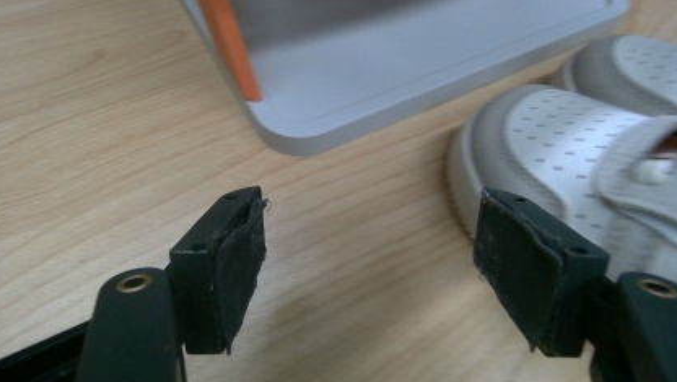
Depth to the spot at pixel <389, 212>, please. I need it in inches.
5.6in

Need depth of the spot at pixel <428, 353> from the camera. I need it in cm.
11.5cm

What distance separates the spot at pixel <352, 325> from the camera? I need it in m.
0.119m

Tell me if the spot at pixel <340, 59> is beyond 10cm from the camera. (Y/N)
Y

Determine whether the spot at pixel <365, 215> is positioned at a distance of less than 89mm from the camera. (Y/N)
N

